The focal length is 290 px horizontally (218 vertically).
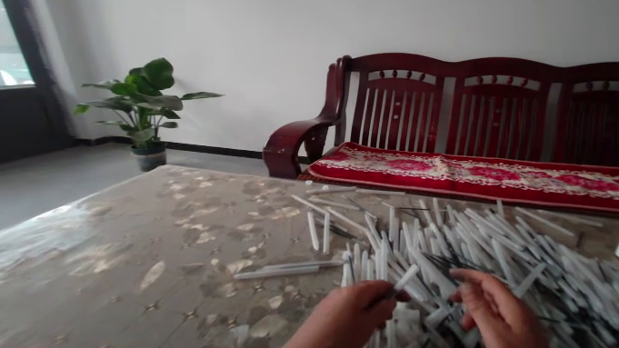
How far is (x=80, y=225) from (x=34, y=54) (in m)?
2.440

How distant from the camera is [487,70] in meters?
1.130

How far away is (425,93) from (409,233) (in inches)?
42.57

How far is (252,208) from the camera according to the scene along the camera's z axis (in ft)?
2.313

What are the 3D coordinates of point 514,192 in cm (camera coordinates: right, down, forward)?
(68.0, 9.6, 86.9)

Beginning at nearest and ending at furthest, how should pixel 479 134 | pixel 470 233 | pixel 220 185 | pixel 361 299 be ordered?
1. pixel 361 299
2. pixel 470 233
3. pixel 220 185
4. pixel 479 134

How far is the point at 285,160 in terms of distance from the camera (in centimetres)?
109.4

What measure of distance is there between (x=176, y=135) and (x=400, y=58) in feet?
4.636

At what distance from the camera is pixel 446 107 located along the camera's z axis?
127.4 centimetres

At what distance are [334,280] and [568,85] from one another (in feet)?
4.764

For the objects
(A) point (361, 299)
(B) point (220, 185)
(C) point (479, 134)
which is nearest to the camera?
(A) point (361, 299)

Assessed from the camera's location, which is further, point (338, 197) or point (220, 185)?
point (220, 185)

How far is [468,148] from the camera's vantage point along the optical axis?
1296mm

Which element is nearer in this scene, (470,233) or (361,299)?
(361,299)

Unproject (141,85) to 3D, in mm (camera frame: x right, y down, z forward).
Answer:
(-979, -718, 1899)

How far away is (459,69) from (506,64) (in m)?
0.224

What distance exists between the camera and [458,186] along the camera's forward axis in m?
0.933

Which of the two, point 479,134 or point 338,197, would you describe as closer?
point 338,197

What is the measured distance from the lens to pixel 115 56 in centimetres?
195.8

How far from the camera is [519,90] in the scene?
1118mm

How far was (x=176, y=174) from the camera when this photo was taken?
909 mm

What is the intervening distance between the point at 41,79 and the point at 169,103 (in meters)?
1.505

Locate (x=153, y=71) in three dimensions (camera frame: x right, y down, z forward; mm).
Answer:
(-876, -793, 1783)
